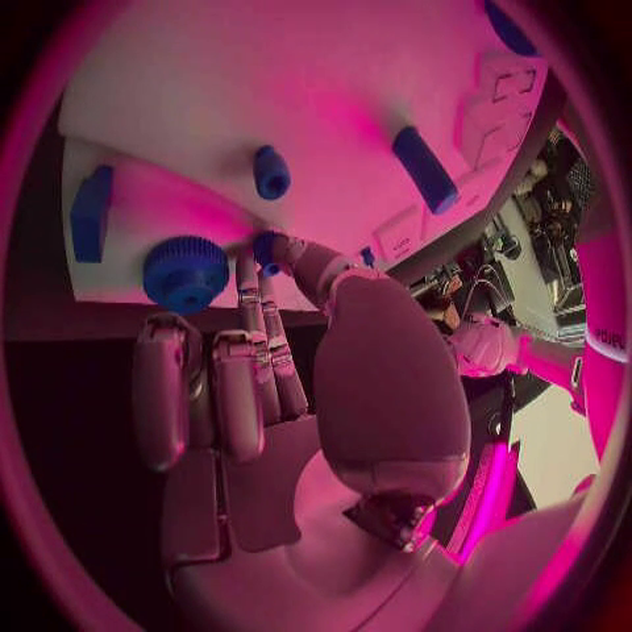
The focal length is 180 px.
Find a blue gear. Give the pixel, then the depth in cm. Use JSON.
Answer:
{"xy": [186, 273], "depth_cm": 9.3}

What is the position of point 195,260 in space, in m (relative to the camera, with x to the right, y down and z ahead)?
(-0.069, -0.027, 0.093)

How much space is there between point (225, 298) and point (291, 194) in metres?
0.123

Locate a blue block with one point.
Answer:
(91,212)

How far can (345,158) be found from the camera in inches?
3.19

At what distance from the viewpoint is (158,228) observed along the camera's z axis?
71mm

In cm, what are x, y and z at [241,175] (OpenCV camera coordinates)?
(-3.2, -5.2, 7.0)

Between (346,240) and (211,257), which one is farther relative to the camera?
(346,240)

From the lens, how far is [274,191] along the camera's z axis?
0.065m

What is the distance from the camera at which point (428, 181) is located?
6.9 centimetres

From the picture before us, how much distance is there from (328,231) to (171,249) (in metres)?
0.117

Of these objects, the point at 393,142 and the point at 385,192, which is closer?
the point at 393,142

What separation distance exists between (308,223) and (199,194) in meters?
0.077

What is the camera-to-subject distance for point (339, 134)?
0.219 ft

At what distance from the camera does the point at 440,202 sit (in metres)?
0.068

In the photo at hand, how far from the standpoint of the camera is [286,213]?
107 mm

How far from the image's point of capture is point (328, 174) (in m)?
0.088

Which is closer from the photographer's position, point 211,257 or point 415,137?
point 415,137

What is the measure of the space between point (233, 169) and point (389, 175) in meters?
0.098
